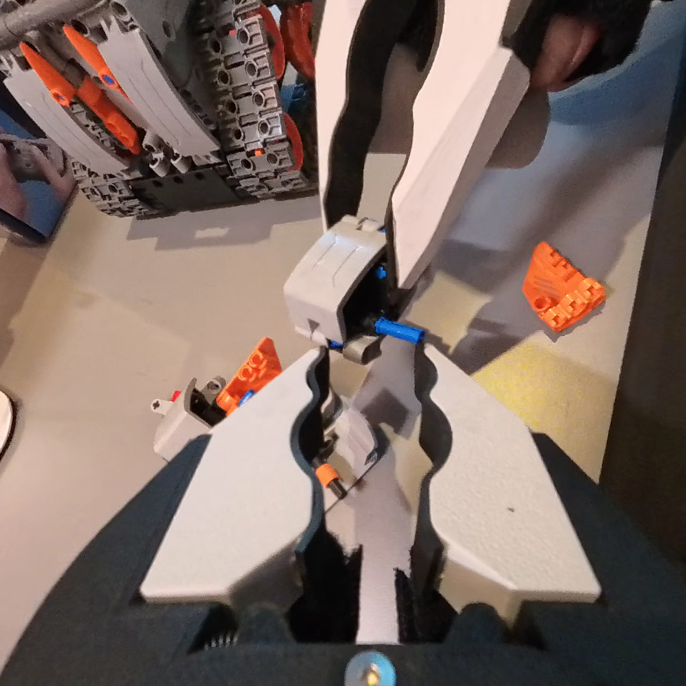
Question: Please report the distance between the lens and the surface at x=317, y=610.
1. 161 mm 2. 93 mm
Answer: 1

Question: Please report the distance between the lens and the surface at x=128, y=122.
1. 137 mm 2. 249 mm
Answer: 2

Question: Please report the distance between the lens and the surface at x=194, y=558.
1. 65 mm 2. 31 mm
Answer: 1

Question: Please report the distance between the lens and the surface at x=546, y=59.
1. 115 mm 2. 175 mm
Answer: 1

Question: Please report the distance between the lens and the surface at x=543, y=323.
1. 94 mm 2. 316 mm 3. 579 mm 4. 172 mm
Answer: 4

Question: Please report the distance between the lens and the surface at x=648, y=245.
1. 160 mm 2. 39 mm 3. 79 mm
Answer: 1

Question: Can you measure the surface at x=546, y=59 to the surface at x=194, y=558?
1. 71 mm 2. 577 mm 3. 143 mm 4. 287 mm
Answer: 3

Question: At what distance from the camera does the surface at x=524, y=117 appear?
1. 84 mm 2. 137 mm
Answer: 2

